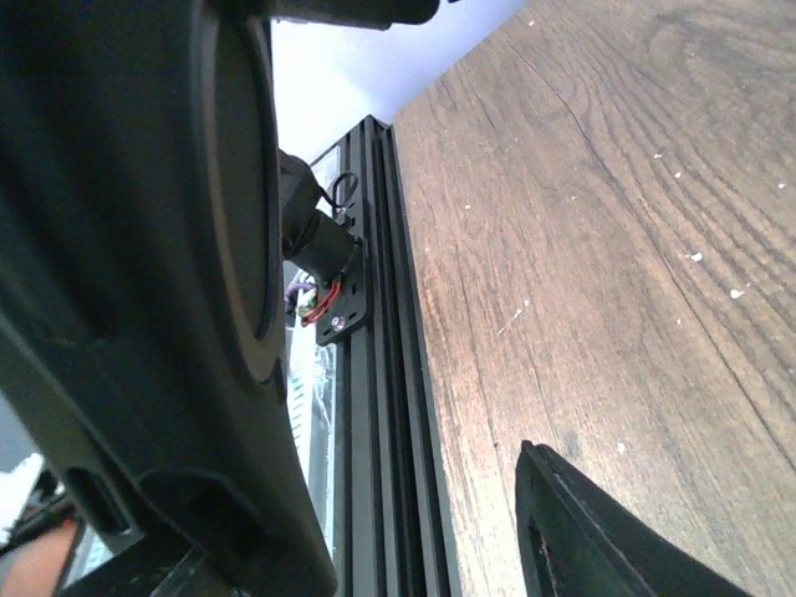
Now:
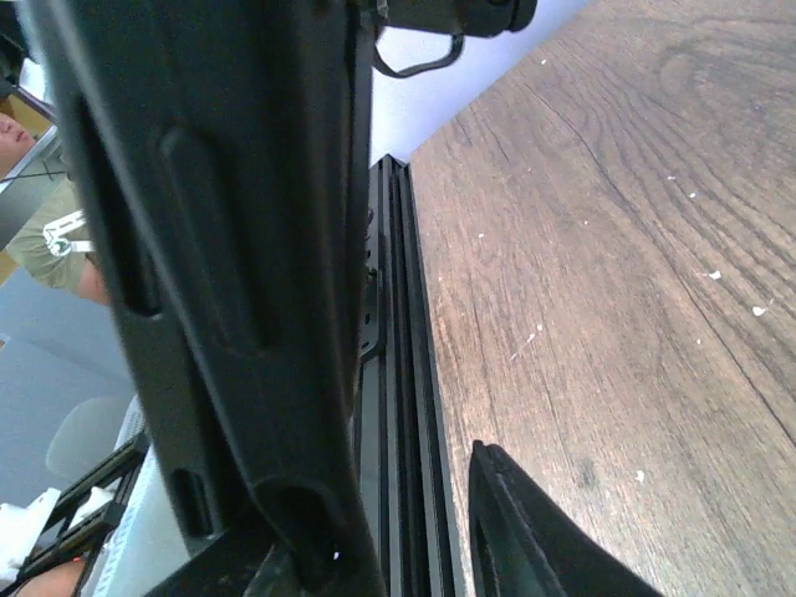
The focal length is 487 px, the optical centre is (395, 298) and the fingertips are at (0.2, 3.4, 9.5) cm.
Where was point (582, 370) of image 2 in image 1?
[568, 345]
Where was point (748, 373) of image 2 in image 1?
[723, 353]
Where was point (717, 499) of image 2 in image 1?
[689, 469]
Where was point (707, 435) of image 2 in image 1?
[683, 411]
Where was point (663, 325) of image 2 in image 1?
[646, 304]
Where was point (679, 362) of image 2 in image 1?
[660, 341]
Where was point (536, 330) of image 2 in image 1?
[523, 305]
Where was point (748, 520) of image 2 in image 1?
[716, 488]
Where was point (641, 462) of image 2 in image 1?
[621, 434]
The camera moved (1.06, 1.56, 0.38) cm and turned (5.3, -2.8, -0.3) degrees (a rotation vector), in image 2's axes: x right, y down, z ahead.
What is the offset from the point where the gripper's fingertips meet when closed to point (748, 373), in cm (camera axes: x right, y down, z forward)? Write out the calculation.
In image 1: (723, 353)
Lens distortion: small
Without the rotation = (723, 353) rotated by (-5.3, 2.8, 0.3) degrees = (764, 404)
Parallax in y = 404 − 373 = 31 px
Pixels from centre = 404 − 298 = 106 px
Depth = (focal length × move down − pixels from centre × move ahead) / parallax = (487 × 1.56 − 106 × 0.38) / 31 = (759.72 − 40.28) / 31 = 719.44 / 31 = 23.2 cm
Right of the camera ≈ 17.0 cm
Down from the camera ≈ 3.6 cm
From the fingertips = (right, down, depth) − fingertips = (17.0, 3.6, 23.2) − (0.2, 3.4, 9.5) = (16.8, 0.2, 13.7) cm
Between the fingers? no
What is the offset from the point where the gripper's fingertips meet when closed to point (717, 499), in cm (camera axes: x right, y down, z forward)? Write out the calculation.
In image 1: (689, 469)
Lens distortion: small
Without the rotation = (689, 469) rotated by (-5.3, 2.8, 0.3) degrees = (734, 530)
Parallax in y = 530 − 499 = 31 px
Pixels from centre = 530 − 298 = 232 px
Depth = (focal length × move down − pixels from centre × move ahead) / parallax = (487 × 1.56 − 232 × 0.38) / 31 = (759.72 − 88.16) / 31 = 671.56 / 31 = 21.7 cm
Right of the camera ≈ 14.5 cm
Down from the camera ≈ 9.1 cm
From the fingertips = (right, down, depth) − fingertips = (14.5, 9.1, 21.7) − (0.2, 3.4, 9.5) = (14.3, 5.7, 12.2) cm
Between the fingers? no
